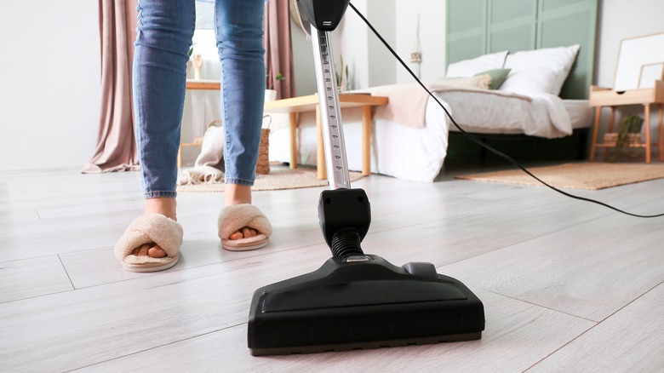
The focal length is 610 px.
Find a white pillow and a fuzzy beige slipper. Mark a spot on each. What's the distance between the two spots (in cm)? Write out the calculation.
White pillow: at (539, 70), depth ≈ 353.7 cm
Fuzzy beige slipper: at (149, 235), depth ≈ 115.6 cm
Gap in the image plane ≈ 173.8 cm
Depth gap = 353.7 - 115.6 = 238.1 cm
Distance = sqrt(gap in the image plane^2 + depth gap^2) = sqrt(173.8^2 + 238.1^2) = 294.8 cm
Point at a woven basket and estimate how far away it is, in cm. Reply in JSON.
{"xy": [264, 150], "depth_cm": 284.8}
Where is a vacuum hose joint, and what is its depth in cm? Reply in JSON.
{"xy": [344, 220], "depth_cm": 93.5}
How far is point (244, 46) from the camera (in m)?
1.315
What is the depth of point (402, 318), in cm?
87.5
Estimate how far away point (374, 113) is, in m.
2.671
